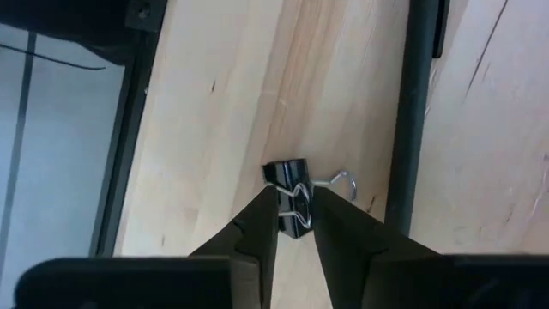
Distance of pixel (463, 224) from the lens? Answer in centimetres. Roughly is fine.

Around 11 cm.

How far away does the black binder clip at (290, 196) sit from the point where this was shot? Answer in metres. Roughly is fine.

Around 0.12 m.

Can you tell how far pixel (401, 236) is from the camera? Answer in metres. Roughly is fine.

Around 0.07 m.

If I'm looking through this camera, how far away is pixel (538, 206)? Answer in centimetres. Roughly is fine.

Around 10 cm.

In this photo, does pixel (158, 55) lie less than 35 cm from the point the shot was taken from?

Yep.

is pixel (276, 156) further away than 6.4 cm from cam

Yep.

